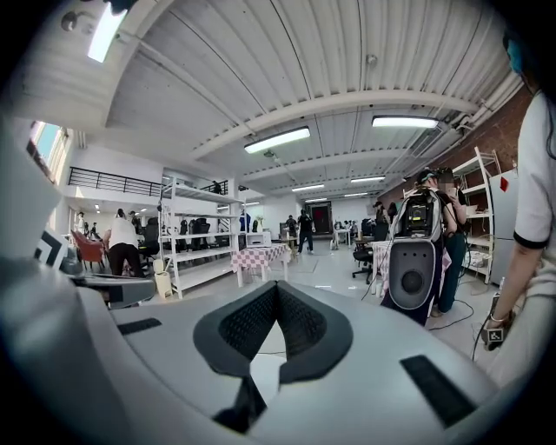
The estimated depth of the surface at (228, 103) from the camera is 1.47 m.
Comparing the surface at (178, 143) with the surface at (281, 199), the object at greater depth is the surface at (281, 199).
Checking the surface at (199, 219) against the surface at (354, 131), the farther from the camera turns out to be the surface at (199, 219).
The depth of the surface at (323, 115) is 1.81 m.
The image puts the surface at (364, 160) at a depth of 3.27 m.
